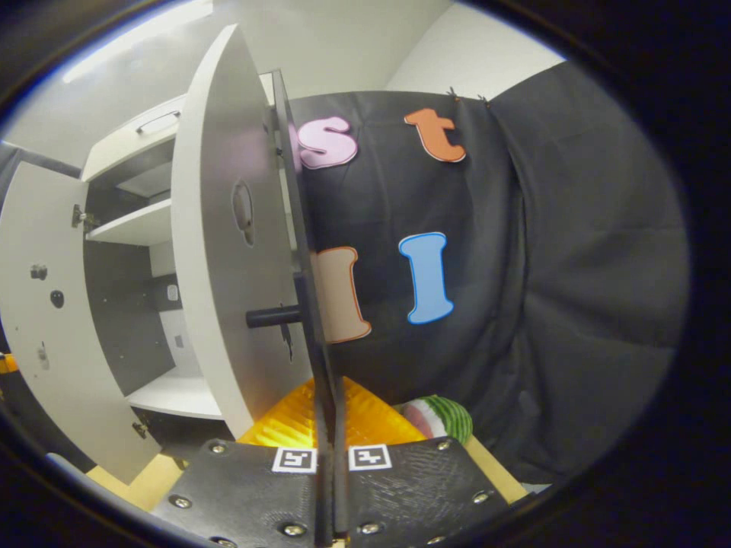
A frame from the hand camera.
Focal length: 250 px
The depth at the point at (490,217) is 37 centimetres.
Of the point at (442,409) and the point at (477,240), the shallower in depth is the point at (442,409).
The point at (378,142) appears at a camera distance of 34 centimetres.
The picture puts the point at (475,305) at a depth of 38 centimetres.
